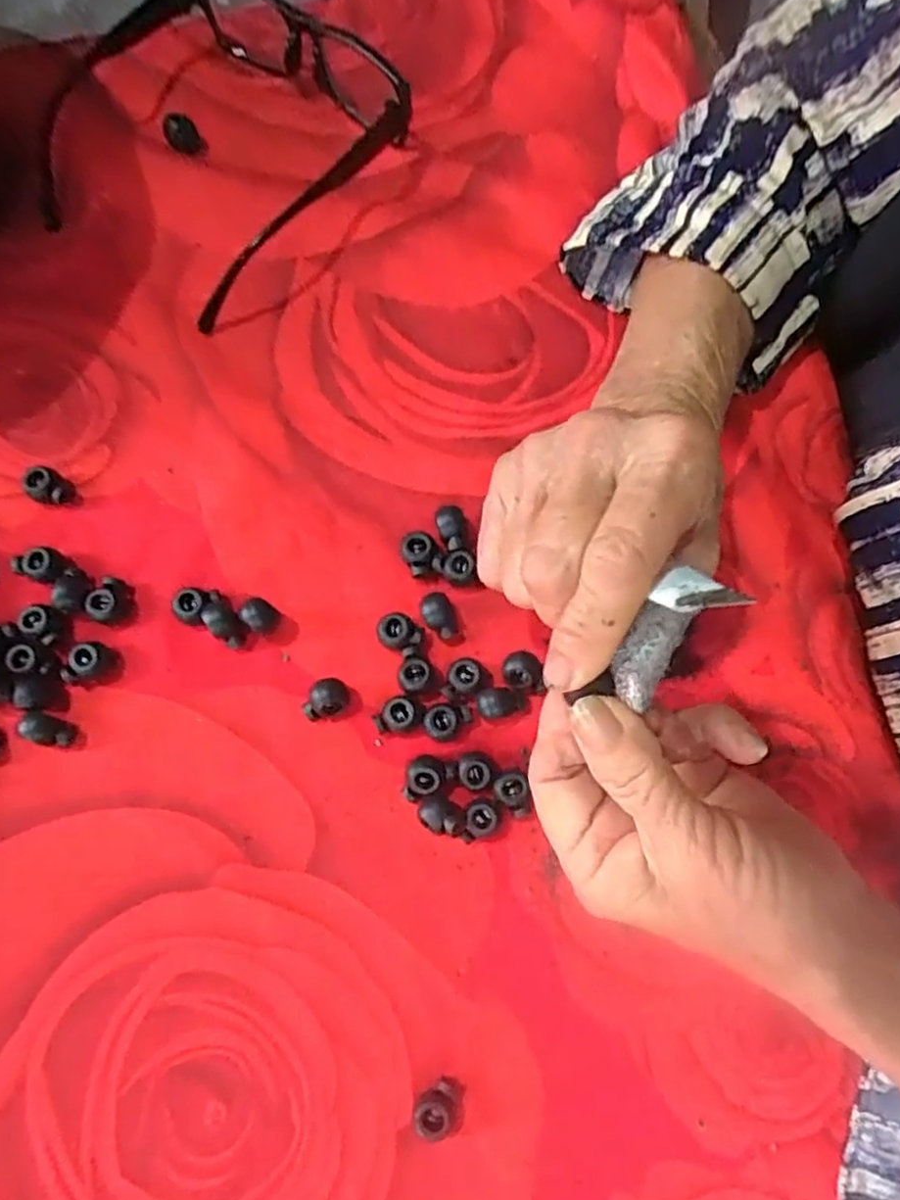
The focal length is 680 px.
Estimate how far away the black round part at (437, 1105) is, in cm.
24.4
